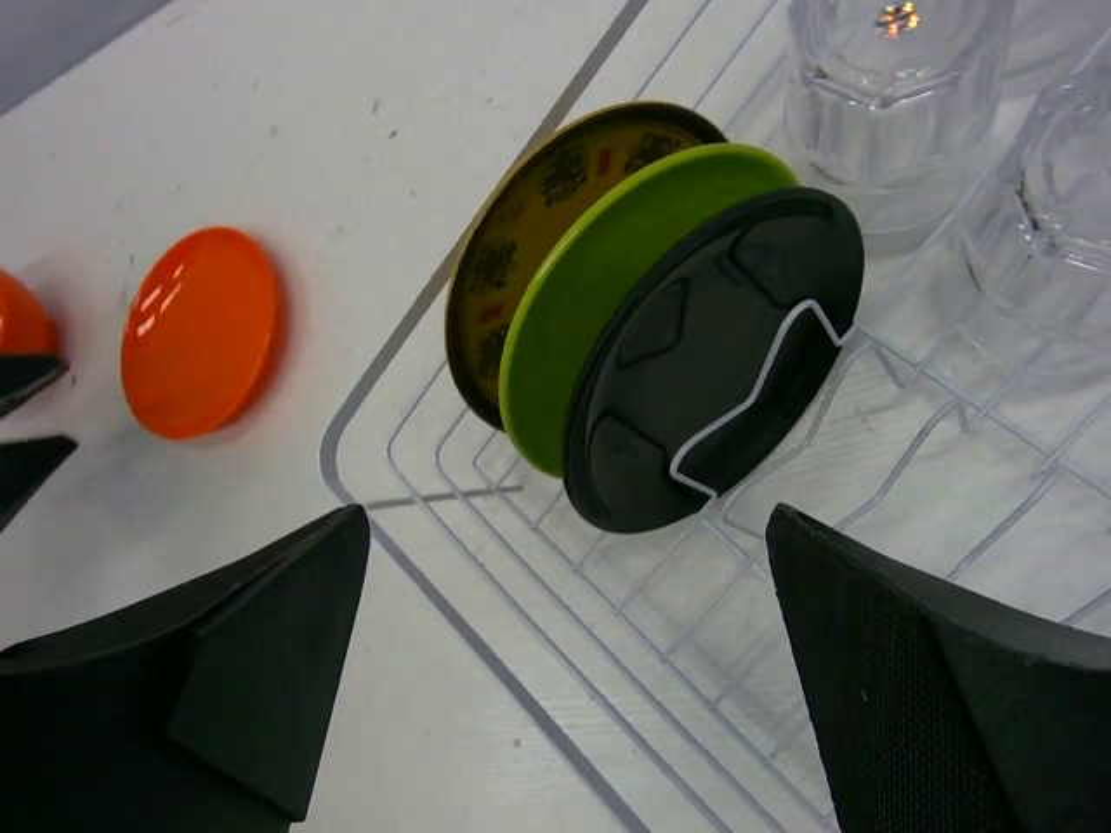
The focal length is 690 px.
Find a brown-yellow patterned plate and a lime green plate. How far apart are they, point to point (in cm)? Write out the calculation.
Brown-yellow patterned plate: pixel (504, 261), depth ≈ 25.8 cm
Lime green plate: pixel (591, 278), depth ≈ 22.3 cm
Offset in the image plane ≈ 3.5 cm
Depth offset = 25.8 - 22.3 = 3.5 cm
Total distance = sqrt(offset in the image plane^2 + depth offset^2) = sqrt(3.5^2 + 3.5^2) = 4.9 cm
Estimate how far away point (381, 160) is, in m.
0.44
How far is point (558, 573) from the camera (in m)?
0.36
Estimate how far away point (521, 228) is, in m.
0.25
